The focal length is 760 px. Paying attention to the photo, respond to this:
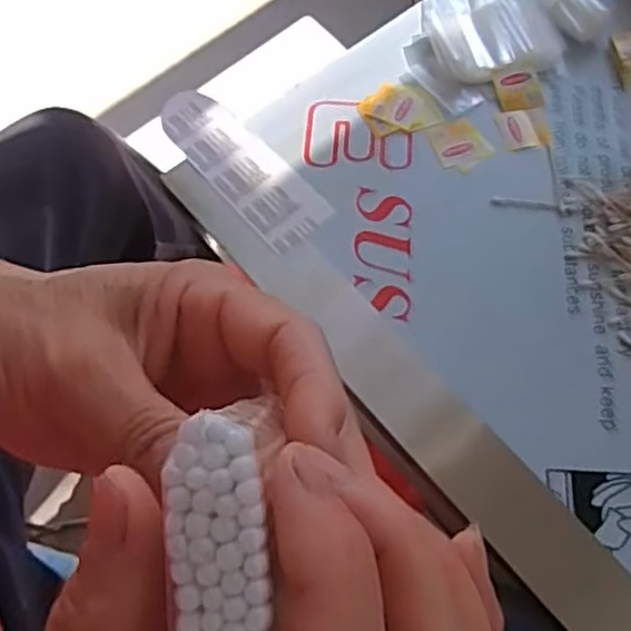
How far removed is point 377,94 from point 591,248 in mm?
233

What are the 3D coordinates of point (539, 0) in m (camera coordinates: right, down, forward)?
(0.209, -0.294, 0.670)

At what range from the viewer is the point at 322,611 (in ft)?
0.424

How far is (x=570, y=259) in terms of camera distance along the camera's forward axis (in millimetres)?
591

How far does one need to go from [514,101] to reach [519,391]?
0.859 ft

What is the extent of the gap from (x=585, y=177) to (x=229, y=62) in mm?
802

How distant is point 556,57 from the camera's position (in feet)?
2.145

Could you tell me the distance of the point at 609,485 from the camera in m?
0.527

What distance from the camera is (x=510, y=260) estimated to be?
0.598 meters

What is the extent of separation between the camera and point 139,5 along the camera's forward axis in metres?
1.550

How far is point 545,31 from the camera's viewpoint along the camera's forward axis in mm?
662

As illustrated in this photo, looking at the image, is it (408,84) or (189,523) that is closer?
(189,523)

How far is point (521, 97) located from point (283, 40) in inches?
29.54

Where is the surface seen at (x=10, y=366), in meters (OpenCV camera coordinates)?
(-0.077, 0.012, 0.207)

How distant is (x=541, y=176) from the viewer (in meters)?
0.621

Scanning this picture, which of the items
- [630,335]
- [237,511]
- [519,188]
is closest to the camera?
[237,511]

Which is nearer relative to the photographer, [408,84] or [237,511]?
[237,511]

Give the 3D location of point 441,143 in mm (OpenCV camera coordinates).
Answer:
(109, -150, 642)

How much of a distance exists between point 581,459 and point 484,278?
0.154m

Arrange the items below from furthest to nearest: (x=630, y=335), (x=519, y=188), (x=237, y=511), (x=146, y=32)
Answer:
(x=146, y=32) → (x=519, y=188) → (x=630, y=335) → (x=237, y=511)

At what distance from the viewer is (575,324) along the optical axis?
573 mm

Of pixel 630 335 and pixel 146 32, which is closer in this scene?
pixel 630 335
